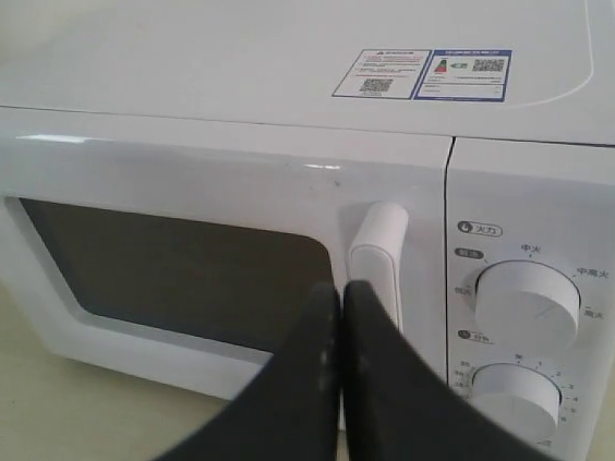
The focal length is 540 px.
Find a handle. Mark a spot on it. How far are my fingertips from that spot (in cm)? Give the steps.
Where the fingertips would meet: at (338, 319), depth ~ 12.0 cm
Handle: at (377, 250), depth ~ 23.2 cm
Ahead = object depth - fingertip depth = 23.2 - 12.0 = 11.2 cm
Right of the fingertips ~ 1.6 cm
Down from the fingertips ~ 0.0 cm
Straight-line distance = sqrt(ahead**2 + right**2 + down**2) = sqrt(11.2**2 + 1.6**2 + 0.0**2) = 11.3 cm
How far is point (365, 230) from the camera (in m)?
0.243
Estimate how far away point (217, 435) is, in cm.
6.4
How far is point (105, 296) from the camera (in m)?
0.424
